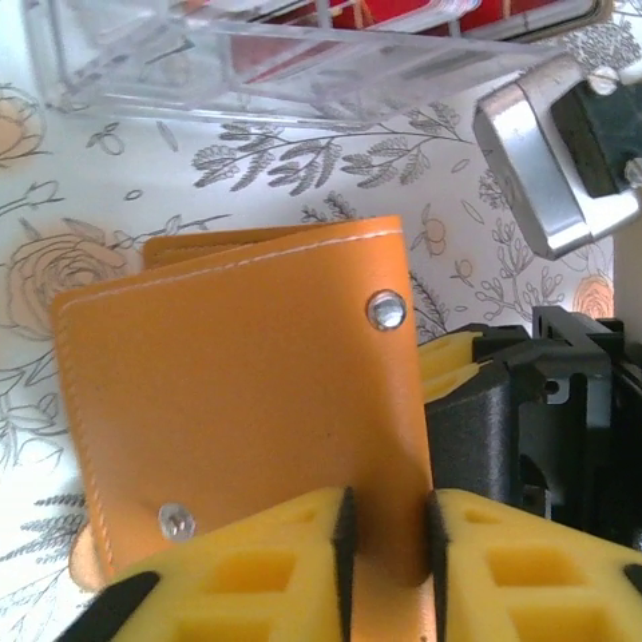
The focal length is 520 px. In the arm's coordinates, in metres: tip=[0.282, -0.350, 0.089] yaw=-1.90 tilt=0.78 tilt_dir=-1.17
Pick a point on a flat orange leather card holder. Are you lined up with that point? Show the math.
Flat orange leather card holder: pixel (242, 388)
Where the gripper would land if it went straight down: (390, 512)
Error right in the image ≈ -0.023 m
Error up in the image ≈ 0.023 m
Image right, in the arm's axes = (cos(yaw), sin(yaw)) = (cos(-1.90), sin(-1.90)) = (-0.323, -0.946)
Image up, in the arm's axes = (-sin(yaw), cos(yaw)) = (0.946, -0.323)
Move = error right × image right + error up × image up = -0.023 × (-0.323, -0.946) + 0.023 × (0.946, -0.323) = (0.029, 0.014) m
Goal = tip + move = (0.282, -0.350) + (0.029, 0.014) = (0.311, -0.336) m
Length of the move = √(0.029² + 0.014²) = 0.032 m
Lined up (within 0.02 m)? 0.032 ≥ 0.02, so no
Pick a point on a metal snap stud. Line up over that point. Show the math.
Metal snap stud: pixel (385, 310)
Where the gripper would land if it went straight down: (390, 512)
Error right in the image ≈ -0.007 m
Error up in the image ≈ 0.036 m
Image right, in the arm's axes = (cos(yaw), sin(yaw)) = (cos(-1.90), sin(-1.90)) = (-0.323, -0.946)
Image up, in the arm's axes = (-sin(yaw), cos(yaw)) = (0.946, -0.323)
Move = error right × image right + error up × image up = -0.007 × (-0.323, -0.946) + 0.036 × (0.946, -0.323) = (0.036, -0.005) m
Goal = tip + move = (0.282, -0.350) + (0.036, -0.005) = (0.318, -0.355) m
Length of the move = √(0.036² + (-0.005)²) = 0.036 m
Lined up before the move (within 0.02 m)? 0.036 ≥ 0.02, so no
